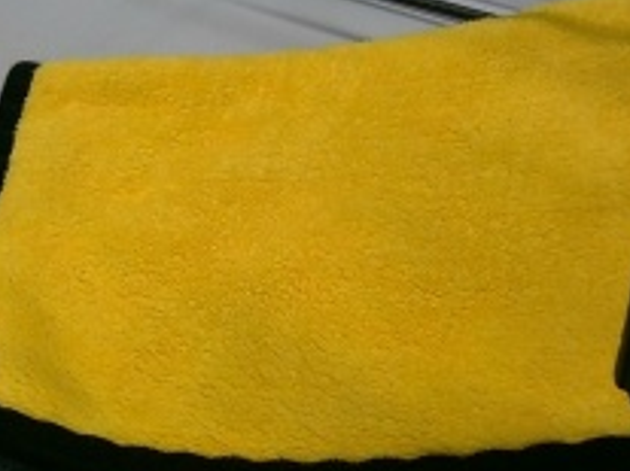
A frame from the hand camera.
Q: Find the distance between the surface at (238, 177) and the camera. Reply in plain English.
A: Its depth is about 193mm.
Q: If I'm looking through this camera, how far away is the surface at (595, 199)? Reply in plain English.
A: The depth is 178mm.
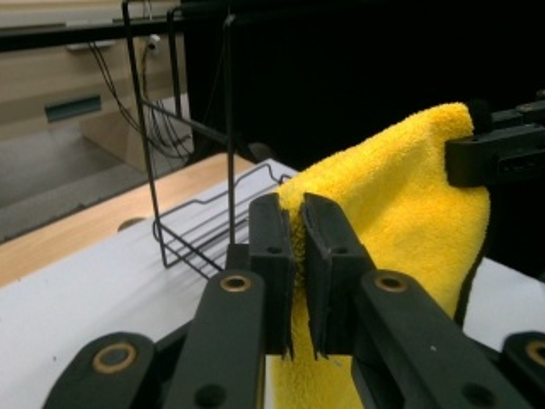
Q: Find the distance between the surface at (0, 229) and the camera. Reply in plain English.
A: Its depth is about 1334mm.
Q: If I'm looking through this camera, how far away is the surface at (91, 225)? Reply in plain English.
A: The depth is 477mm.
